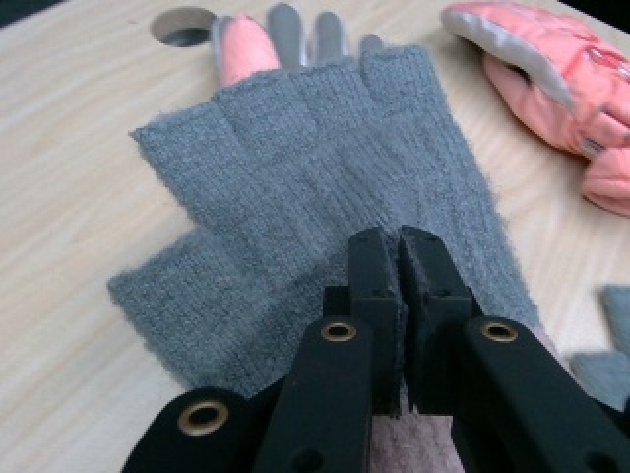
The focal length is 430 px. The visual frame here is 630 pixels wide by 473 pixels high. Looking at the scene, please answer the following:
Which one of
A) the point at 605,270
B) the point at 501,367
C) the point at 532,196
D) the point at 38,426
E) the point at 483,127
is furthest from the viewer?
the point at 483,127

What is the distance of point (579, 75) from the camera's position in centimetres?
24.1

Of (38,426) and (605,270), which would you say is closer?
(38,426)

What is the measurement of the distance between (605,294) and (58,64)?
0.366 meters

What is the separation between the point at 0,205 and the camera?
241mm

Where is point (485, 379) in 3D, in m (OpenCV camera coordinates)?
(0.025, 0.021, 0.061)

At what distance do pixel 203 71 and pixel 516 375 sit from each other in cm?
29.3

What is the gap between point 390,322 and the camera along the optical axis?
7.9 centimetres

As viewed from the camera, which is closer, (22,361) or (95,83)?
(22,361)

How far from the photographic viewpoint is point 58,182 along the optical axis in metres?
0.249

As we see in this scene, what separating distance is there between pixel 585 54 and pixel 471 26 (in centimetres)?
7.4

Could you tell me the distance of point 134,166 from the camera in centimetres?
25.6

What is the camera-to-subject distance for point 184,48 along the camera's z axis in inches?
12.21

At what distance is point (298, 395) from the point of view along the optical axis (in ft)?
0.190

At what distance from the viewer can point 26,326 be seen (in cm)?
20.8

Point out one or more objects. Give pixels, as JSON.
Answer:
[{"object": "grey fingerless glove", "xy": [331, 188]}]

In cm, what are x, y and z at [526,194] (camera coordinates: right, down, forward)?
(13.0, -2.6, 25.2)

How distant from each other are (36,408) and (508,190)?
264mm
